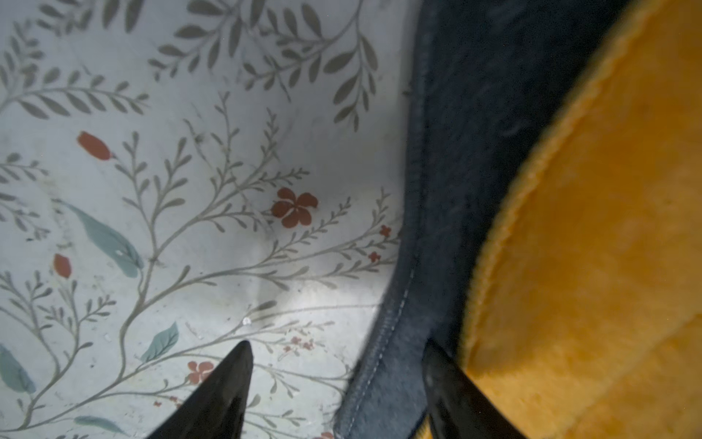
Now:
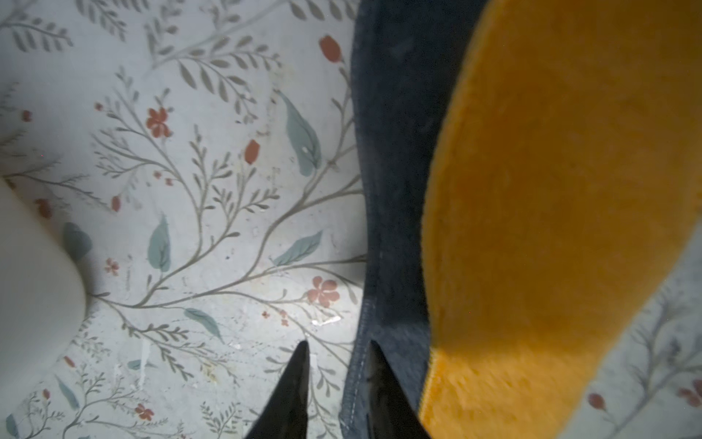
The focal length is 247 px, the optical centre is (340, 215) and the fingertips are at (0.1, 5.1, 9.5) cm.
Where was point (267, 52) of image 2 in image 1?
[22, 160]
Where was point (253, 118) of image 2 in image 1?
[45, 233]
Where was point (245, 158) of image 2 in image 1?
[59, 273]
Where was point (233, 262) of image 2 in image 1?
[100, 369]
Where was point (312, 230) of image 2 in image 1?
[165, 324]
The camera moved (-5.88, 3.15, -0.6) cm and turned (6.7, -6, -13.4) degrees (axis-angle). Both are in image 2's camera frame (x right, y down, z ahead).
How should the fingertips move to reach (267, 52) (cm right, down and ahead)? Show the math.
Match in image 1: (22, 160)
Lens distortion: small
Without the rotation = (22, 160) rotated by (-6.7, 6, 13.4) degrees = (105, 135)
Shift in x = 105 - 267 = -162 px
Pixels from centre = 105 - 340 = -235 px
Depth = (focal length × move right - pixels from centre × move ahead) / shift = (247 × (-5.88) - (-235) × (-0.6)) / (-162) = (-1452.36 - 141) / (-162) = -1593.36 / (-162) = 9.8 cm
Right of the camera ≈ -2.9 cm
Down from the camera ≈ -6.1 cm
From the fingertips = (right, down, depth) - fingertips = (-2.9, -6.1, 9.8) - (0.1, 5.1, 9.5) = (-3.0, -11.2, 0.3) cm
Between the fingers? no
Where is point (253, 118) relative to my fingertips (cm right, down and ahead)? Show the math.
Match in image 1: (45, 233)
Lens distortion: small
Without the rotation = (45, 233) rotated by (-6.7, 6, 13.4) degrees = (101, 199)
Shift in x = 101 - 253 = -152 px
Pixels from centre = 101 - 340 = -239 px
Depth = (focal length × move right - pixels from centre × move ahead) / shift = (247 × (-5.88) - (-239) × (-0.6)) / (-152) = (-1452.36 - 143.4) / (-152) = -1595.76 / (-152) = 10.5 cm
Right of the camera ≈ -3.7 cm
Down from the camera ≈ -3.8 cm
From the fingertips = (right, down, depth) - fingertips = (-3.7, -3.8, 10.5) - (0.1, 5.1, 9.5) = (-3.8, -8.9, 1.0) cm
Between the fingers? no
